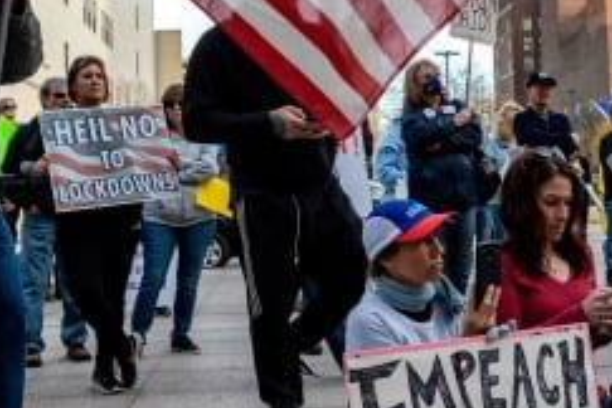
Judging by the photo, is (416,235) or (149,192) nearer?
(416,235)

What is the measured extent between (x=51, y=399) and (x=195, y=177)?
7.10 ft

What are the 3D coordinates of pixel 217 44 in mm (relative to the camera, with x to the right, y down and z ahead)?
(-369, -678, 5158)

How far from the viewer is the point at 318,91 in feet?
12.5

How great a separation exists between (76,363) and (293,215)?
11.9ft

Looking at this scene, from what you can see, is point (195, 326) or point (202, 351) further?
point (195, 326)

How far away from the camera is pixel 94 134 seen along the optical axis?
7.74m

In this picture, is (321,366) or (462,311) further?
(321,366)

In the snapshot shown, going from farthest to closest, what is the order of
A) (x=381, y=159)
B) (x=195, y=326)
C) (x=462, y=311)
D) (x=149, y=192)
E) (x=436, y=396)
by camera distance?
(x=195, y=326), (x=381, y=159), (x=149, y=192), (x=462, y=311), (x=436, y=396)

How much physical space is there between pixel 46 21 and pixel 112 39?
63.5 ft

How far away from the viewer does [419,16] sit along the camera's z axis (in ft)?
12.4

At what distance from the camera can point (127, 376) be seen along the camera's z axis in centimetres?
693

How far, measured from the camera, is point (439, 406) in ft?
10.8

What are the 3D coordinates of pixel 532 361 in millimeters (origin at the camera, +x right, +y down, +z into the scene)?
(654, 455, 3445)

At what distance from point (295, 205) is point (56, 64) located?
144 ft

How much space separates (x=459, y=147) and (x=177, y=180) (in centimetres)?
195

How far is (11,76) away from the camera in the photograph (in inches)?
151

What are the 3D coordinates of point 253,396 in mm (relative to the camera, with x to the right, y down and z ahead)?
(-272, 1013, 6444)

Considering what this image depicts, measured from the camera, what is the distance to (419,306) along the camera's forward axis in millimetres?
3848

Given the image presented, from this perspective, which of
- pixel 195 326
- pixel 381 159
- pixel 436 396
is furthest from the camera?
pixel 195 326

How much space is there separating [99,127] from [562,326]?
481 cm

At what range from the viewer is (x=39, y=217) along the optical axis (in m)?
8.43

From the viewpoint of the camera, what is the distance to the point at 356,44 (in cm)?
379
